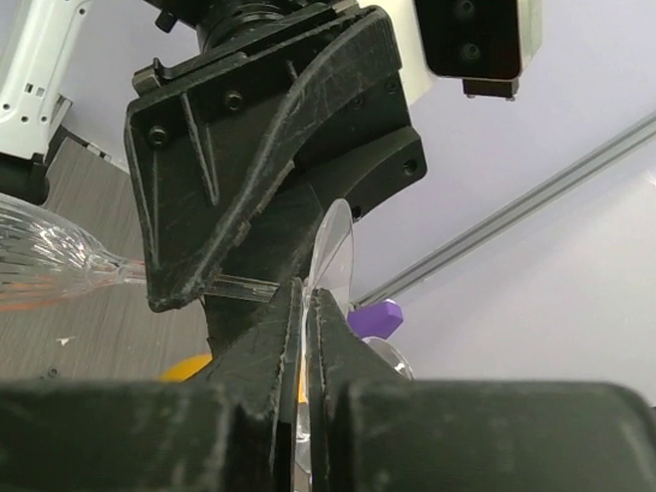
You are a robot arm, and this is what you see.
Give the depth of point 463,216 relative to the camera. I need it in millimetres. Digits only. 1038
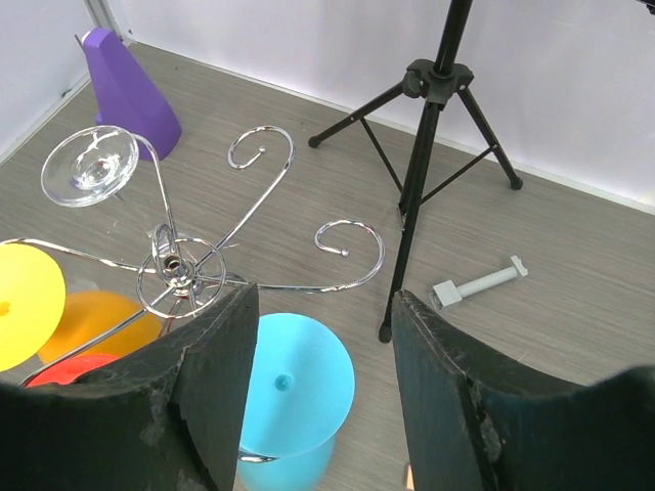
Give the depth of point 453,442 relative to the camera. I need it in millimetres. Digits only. 73
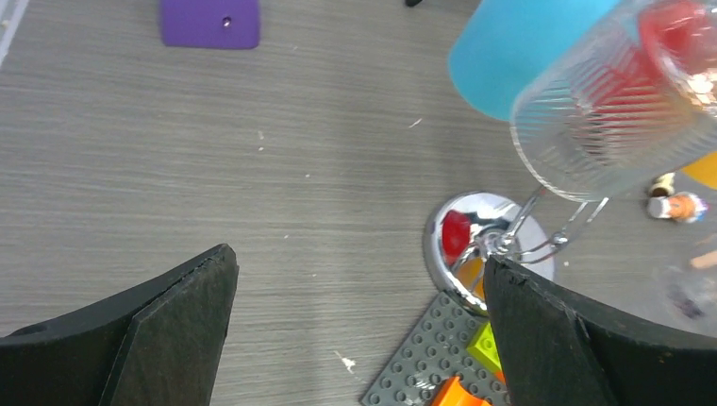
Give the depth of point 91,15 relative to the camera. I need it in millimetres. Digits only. 458
